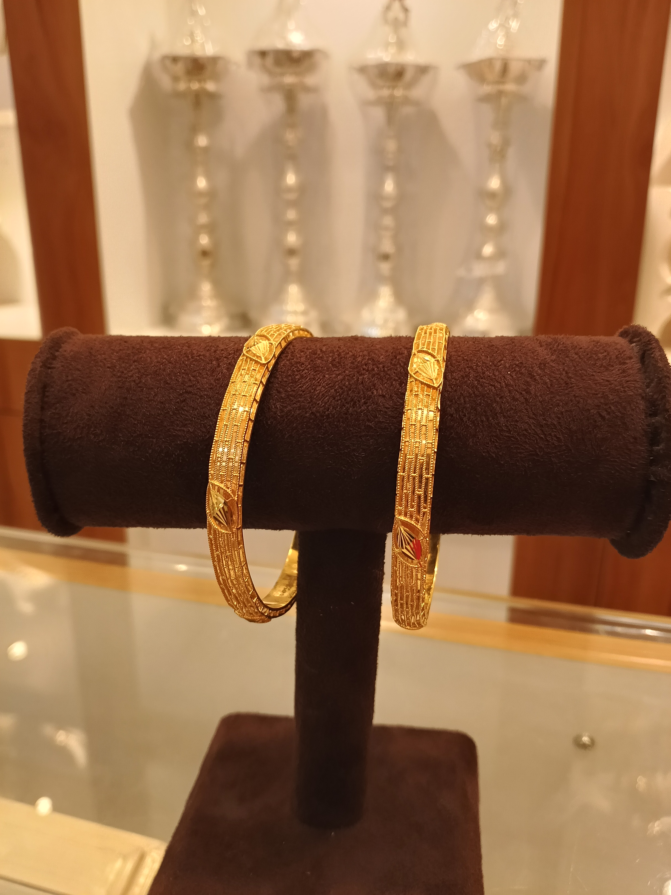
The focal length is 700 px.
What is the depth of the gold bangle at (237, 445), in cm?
15.9
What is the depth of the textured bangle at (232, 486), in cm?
15.9
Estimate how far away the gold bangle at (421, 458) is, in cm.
15.5
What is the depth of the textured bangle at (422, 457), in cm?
15.5
